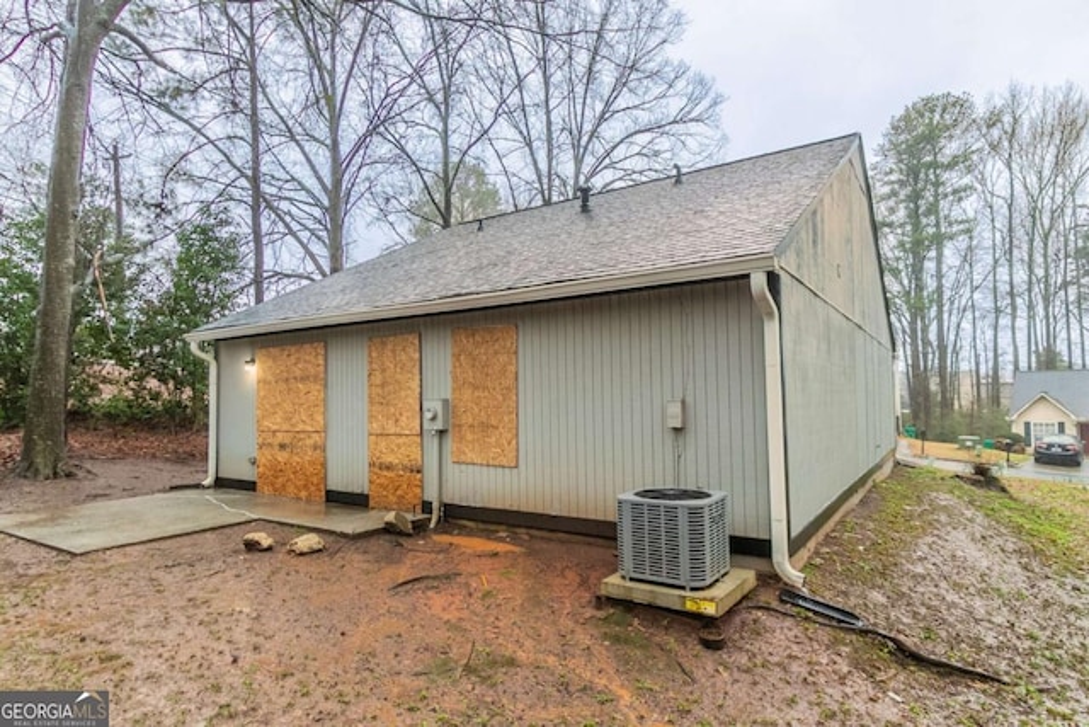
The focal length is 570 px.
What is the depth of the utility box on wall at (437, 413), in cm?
608.2
